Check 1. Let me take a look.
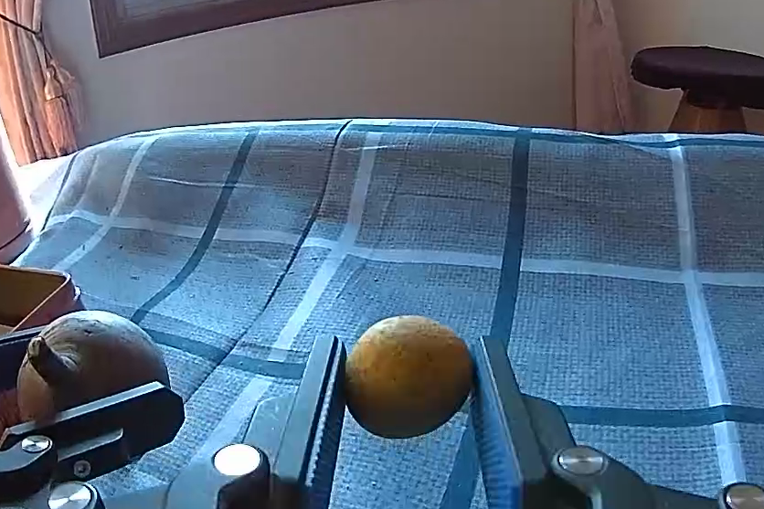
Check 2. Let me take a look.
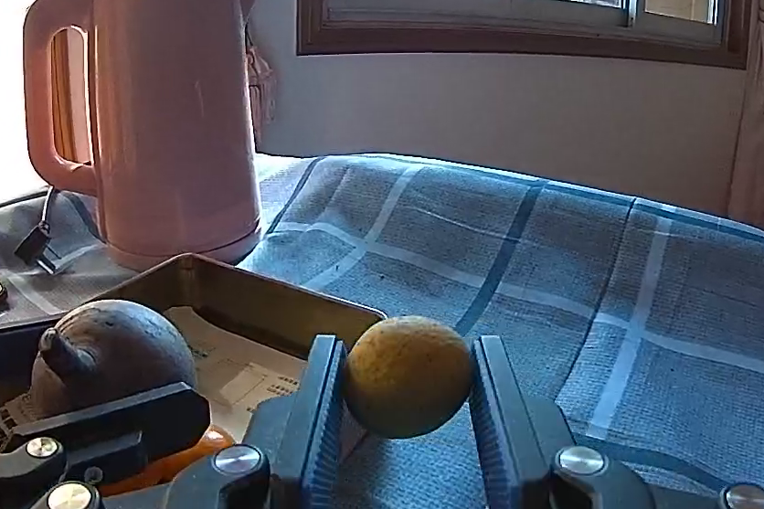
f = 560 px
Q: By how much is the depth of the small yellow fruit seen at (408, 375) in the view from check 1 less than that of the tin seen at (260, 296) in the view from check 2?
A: 0.209 m.
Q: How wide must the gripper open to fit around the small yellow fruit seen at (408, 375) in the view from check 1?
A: 0.026 m.
